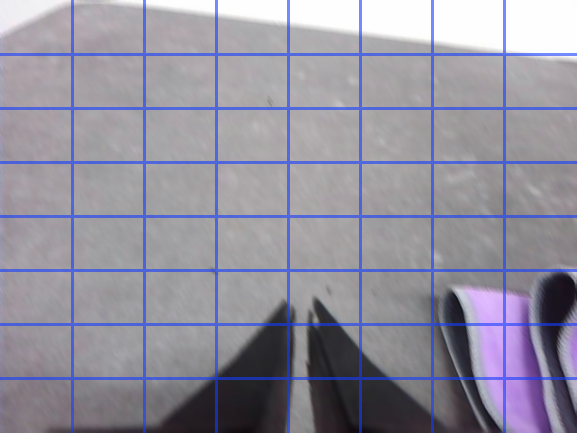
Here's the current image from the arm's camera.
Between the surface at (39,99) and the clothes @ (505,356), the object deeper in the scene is the surface at (39,99).
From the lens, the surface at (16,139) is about 35cm away.
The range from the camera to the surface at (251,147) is 38cm.
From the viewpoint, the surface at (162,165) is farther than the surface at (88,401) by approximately 15cm.
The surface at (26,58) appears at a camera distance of 47cm.
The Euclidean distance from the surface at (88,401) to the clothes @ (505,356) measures 21cm.
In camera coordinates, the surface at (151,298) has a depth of 24cm.
